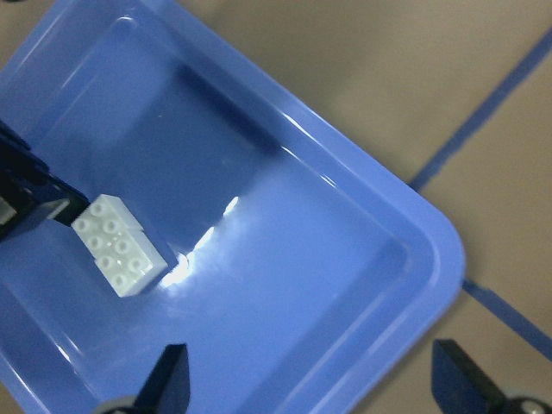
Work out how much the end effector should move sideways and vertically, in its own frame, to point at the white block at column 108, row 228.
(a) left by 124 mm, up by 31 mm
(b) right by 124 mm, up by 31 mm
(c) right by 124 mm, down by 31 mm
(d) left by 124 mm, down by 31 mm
a
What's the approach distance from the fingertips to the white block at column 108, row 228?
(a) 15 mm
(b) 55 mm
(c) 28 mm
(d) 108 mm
d
